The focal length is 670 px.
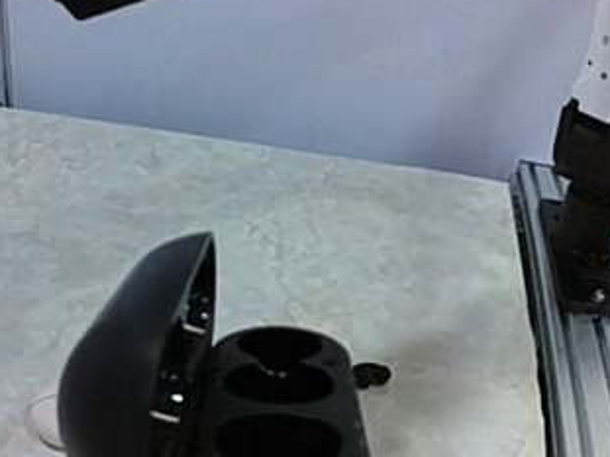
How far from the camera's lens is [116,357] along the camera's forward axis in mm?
78

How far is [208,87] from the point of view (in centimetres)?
84.0

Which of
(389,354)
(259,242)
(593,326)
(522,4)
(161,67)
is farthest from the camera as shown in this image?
(161,67)

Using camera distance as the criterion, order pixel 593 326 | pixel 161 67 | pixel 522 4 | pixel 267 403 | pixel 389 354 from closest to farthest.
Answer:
pixel 267 403
pixel 389 354
pixel 593 326
pixel 522 4
pixel 161 67

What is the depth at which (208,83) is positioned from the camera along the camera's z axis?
83.9cm

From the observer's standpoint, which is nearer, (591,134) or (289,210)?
(591,134)

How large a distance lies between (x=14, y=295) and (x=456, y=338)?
1.125 ft

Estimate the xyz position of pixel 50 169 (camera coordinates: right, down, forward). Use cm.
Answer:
(-27.7, -6.1, 68.9)

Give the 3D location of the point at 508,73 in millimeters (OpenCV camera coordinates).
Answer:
(244, -180, 753)

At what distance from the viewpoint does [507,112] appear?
0.776m

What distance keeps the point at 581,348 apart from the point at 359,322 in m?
0.177

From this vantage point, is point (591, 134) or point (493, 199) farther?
point (493, 199)

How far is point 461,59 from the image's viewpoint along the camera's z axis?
75.7 centimetres

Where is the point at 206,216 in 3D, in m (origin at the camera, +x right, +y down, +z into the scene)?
(-0.093, -0.011, 0.629)

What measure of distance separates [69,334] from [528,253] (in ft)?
1.388

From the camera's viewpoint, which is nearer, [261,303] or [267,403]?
[267,403]

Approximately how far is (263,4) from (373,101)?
0.178m

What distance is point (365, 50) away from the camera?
77.7 cm

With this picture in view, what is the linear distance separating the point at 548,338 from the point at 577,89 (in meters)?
0.206

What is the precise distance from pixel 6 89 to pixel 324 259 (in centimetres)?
60.6

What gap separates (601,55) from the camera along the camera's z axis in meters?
0.491

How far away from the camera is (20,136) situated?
2.491 feet

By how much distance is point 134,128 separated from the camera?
802 millimetres
